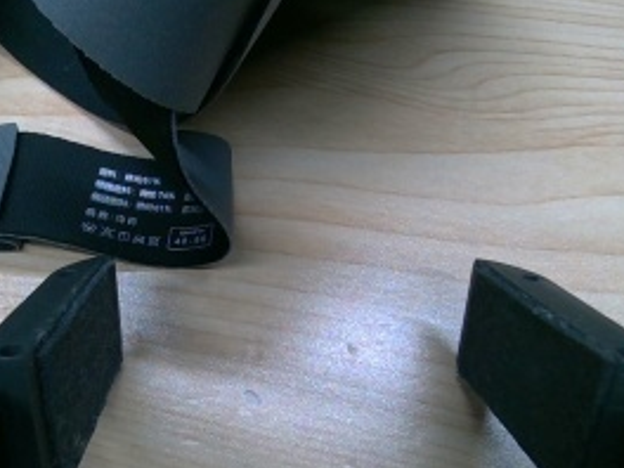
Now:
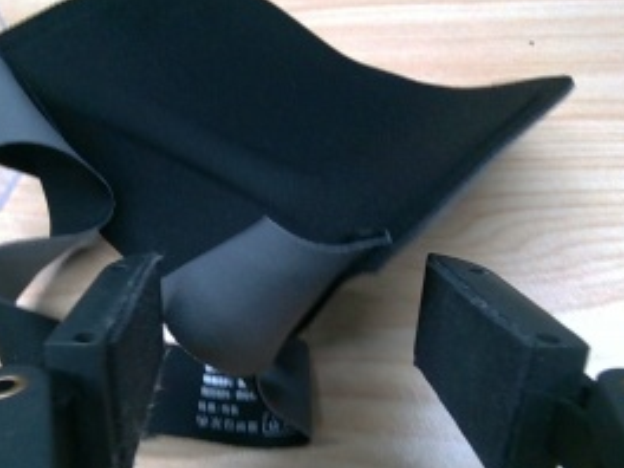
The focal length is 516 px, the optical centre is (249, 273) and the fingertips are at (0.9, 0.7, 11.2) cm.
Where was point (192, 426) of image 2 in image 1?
[75, 232]
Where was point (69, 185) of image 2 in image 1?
out of view
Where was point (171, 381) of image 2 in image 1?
[54, 179]
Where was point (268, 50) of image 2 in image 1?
out of view
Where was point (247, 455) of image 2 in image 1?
[142, 272]
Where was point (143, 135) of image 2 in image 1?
out of view
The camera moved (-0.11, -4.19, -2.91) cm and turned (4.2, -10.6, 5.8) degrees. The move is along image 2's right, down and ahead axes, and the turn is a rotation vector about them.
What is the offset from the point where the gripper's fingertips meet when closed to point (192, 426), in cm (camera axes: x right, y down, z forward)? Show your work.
Same point in image 1: (75, 232)
Lens distortion: small
With the camera's turn undone = (75, 232) rotated by (-4.2, 10.6, -5.8) degrees = (175, 283)
Shift in y = 283 - 426 = -143 px
Pixels from centre = 283 - 273 = 10 px
Depth = (focal length * move down - pixels from centre * move ahead) / shift = (516 * (-4.19) - 10 * (-2.91)) / (-143) = (-2162.04 - (-29.1)) / (-143) = -2132.94 / (-143) = 14.9 cm
Right of the camera = (x - centre x) * depth / focal length = (192 - 249) * 14.9 / 516 = -1.6 cm
Down from the camera = (y - centre y) * depth / focal length = (426 - 273) * 14.9 / 516 = 4.4 cm
From the fingertips = (right, down, depth) - fingertips = (-1.6, 4.4, 14.9) - (0.9, 0.7, 11.2) = (-2.5, 3.7, 3.7) cm
Between the fingers? no
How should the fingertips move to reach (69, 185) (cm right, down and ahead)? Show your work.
Same point in image 1: out of view, so can't triangulate
Depth ~ 19.7 cm
Right of the camera = (x - centre x) * depth / focal length = (69 - 249) * 19.7 / 516 = -6.9 cm
Down from the camera = (y - centre y) * depth / focal length = (185 - 273) * 19.7 / 516 = -3.4 cm
From the fingertips = (right, down, depth) - fingertips = (-6.9, -3.4, 19.7) - (0.9, 0.7, 11.2) = (-7.8, -4.1, 8.5) cm
Between the fingers? no
